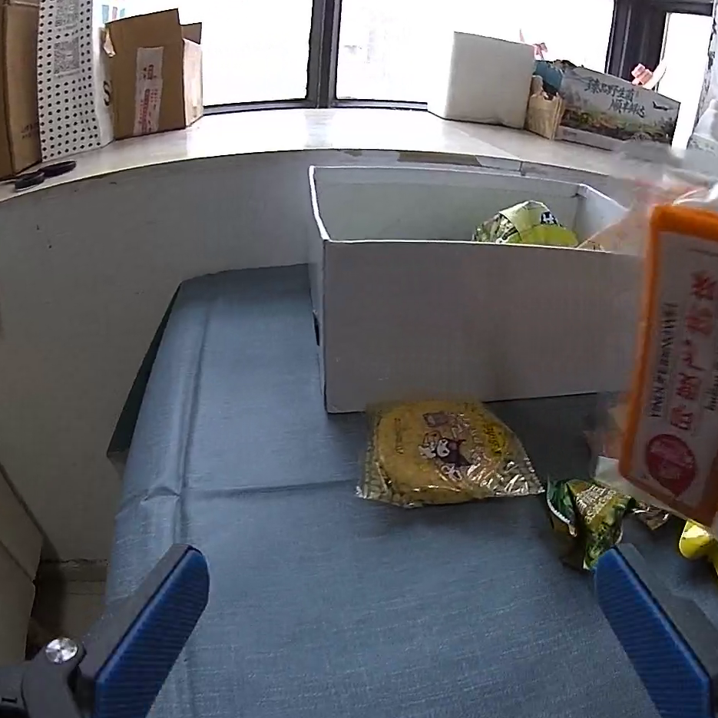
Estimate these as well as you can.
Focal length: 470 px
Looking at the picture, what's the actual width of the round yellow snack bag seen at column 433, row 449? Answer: 3.6 inches
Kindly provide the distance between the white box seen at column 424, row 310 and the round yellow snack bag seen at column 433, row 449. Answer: 3.2 inches
